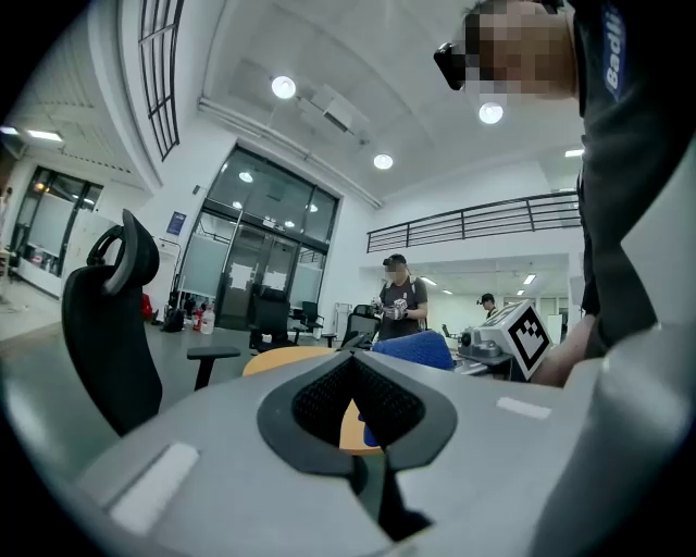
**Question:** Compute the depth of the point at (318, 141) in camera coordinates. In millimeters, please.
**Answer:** 3651

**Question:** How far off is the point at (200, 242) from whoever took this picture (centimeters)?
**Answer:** 274

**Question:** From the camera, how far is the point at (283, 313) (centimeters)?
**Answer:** 213

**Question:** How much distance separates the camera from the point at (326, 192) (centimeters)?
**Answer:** 484

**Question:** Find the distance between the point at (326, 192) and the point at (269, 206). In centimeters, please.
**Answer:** 190

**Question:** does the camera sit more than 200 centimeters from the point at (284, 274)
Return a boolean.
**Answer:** True

